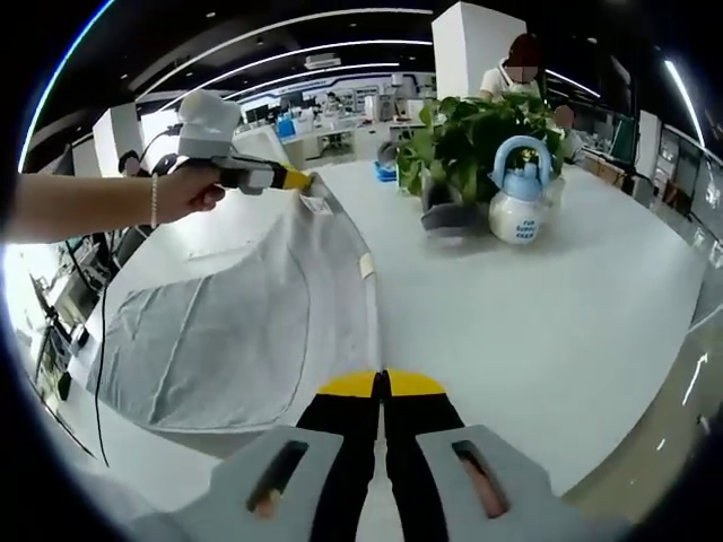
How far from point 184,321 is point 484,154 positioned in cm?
58.7

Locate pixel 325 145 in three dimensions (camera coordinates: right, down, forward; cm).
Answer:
(-115.0, -285.3, 518.2)

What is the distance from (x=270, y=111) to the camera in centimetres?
474.0

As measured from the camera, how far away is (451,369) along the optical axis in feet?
0.805

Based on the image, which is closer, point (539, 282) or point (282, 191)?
point (539, 282)

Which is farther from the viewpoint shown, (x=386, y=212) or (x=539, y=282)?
(x=386, y=212)

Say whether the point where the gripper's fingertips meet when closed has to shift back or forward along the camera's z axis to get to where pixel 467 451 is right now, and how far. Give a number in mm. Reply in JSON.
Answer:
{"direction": "back", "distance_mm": 76}

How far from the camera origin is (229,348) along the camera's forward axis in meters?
0.265

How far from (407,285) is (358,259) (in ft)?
0.395

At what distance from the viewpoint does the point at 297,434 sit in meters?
0.057

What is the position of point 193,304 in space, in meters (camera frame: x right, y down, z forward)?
(-0.307, 0.070, 0.319)

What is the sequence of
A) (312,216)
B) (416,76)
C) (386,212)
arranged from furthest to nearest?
(416,76) → (386,212) → (312,216)

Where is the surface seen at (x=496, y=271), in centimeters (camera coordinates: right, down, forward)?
(20.7, 1.4, 36.7)

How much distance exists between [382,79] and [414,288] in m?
6.948

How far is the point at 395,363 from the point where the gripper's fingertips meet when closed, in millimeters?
147

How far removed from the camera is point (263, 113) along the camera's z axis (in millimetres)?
4700

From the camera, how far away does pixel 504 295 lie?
32.3 centimetres

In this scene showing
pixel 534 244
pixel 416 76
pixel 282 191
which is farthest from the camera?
pixel 416 76

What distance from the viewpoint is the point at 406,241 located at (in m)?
0.460

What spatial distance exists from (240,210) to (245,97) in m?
6.804

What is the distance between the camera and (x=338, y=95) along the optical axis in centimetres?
529.8

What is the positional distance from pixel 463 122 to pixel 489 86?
0.980 meters

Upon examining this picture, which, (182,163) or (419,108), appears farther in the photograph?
(419,108)

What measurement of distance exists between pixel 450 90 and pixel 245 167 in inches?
141.72

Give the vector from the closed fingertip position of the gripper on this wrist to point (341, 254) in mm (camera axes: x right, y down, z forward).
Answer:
(-49, -66, 155)

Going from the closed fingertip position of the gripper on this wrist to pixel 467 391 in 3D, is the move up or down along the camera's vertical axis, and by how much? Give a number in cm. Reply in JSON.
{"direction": "down", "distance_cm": 8.4}

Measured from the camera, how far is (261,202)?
2.397 ft
